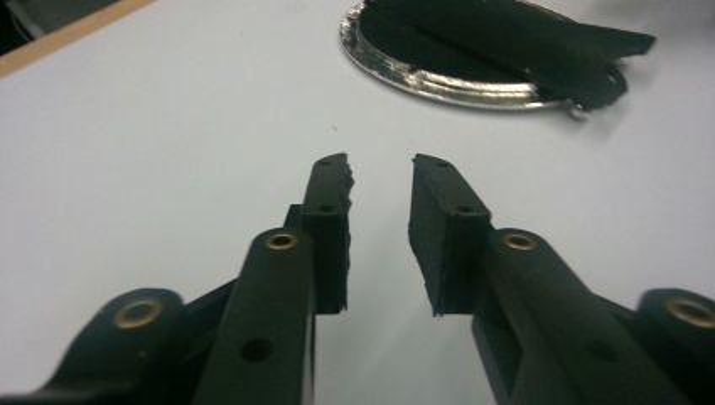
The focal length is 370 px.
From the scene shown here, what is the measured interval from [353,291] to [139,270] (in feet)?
0.32

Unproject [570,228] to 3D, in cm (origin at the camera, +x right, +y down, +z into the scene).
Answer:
(9.1, 1.1, 15.6)

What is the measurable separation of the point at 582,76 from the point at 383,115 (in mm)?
108

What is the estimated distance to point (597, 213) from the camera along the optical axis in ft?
0.52

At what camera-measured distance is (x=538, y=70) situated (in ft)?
0.67

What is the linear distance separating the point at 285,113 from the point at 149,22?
198 mm

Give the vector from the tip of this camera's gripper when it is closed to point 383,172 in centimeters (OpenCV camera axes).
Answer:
(0.8, -1.1, 7.9)

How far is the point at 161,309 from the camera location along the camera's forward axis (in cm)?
6.1

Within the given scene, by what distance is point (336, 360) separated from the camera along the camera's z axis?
0.436ft

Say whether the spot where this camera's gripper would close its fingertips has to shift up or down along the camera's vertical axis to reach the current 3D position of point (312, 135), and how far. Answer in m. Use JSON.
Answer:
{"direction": "up", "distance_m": 0.034}

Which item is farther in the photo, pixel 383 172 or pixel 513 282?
pixel 383 172

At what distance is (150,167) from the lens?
0.21 m

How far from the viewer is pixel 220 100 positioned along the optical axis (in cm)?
23.9

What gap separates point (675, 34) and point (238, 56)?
29.3 centimetres

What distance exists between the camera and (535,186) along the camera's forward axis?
0.17 meters

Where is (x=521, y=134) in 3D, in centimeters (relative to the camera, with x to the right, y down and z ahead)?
(8.7, -3.6, 19.3)

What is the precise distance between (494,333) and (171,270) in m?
0.14

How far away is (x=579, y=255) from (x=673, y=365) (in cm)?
10.1

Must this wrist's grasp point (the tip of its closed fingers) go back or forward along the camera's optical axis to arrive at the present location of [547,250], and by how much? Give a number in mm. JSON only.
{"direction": "back", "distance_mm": 35}

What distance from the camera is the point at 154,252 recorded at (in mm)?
170

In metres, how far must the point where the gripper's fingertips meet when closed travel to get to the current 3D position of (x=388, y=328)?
0.06

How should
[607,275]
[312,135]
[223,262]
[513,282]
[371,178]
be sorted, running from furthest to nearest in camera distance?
[312,135]
[371,178]
[223,262]
[607,275]
[513,282]

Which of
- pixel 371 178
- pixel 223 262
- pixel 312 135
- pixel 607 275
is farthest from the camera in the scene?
pixel 312 135

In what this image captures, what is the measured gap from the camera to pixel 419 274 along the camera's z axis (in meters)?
0.15

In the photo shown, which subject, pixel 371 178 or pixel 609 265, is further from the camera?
pixel 371 178

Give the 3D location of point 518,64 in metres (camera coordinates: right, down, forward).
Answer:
(0.092, -0.079, 0.209)

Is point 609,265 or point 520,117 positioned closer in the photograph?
point 609,265
